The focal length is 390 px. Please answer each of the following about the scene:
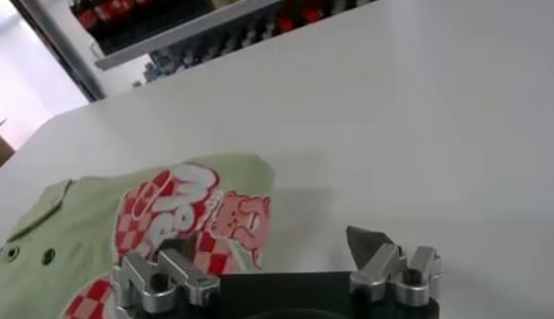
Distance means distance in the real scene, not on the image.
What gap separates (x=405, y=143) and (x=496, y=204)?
8.2cm

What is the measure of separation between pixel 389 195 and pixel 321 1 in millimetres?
996

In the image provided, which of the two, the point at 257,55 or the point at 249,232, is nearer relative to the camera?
the point at 249,232

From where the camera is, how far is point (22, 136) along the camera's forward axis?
245.3cm

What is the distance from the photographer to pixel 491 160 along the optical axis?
0.250 m

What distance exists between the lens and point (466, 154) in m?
0.262

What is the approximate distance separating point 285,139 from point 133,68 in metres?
1.791

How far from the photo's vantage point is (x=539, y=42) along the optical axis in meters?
0.314

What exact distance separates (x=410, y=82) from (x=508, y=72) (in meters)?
0.074

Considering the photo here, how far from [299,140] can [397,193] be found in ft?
0.370

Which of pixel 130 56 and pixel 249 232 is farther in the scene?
pixel 130 56

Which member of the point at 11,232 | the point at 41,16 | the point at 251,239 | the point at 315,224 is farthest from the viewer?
the point at 41,16

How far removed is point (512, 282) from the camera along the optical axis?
194mm

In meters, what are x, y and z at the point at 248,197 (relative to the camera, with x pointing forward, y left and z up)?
(0.261, 0.020, -0.026)

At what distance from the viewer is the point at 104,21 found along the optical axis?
113.8 cm

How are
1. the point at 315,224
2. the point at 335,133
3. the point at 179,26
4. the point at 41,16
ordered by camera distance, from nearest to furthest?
the point at 315,224
the point at 335,133
the point at 179,26
the point at 41,16

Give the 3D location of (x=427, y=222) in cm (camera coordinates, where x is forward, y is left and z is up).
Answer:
(23.7, -9.1, -3.8)

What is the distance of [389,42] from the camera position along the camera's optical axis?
0.409 m

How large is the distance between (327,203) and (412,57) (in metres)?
0.181

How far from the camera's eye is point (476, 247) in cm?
21.4

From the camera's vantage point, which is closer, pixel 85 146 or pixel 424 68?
pixel 424 68

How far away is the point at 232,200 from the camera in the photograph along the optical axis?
0.261 metres

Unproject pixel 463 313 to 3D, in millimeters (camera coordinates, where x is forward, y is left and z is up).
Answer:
(192, -92, -76)
